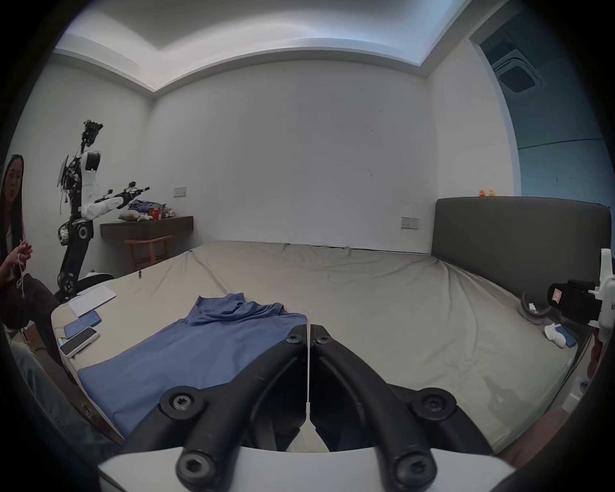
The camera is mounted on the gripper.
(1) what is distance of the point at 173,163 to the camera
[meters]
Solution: 1.437 m
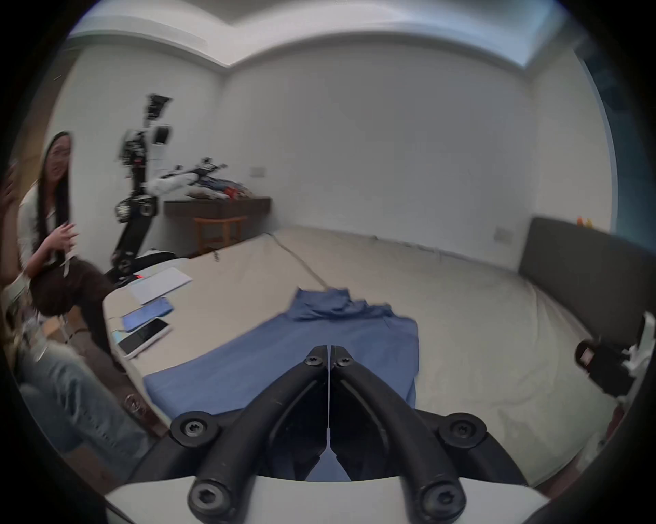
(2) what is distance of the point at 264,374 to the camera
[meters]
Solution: 0.302 m
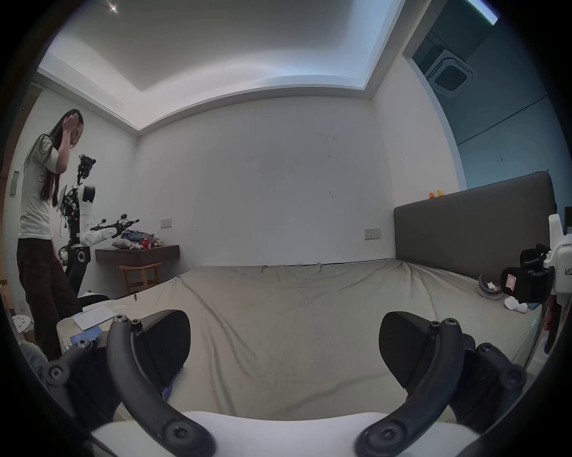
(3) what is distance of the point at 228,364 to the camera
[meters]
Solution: 0.329 m
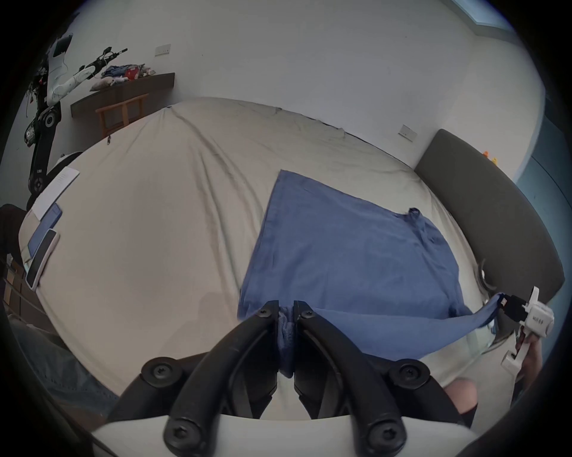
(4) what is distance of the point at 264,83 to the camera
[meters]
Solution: 0.924 m
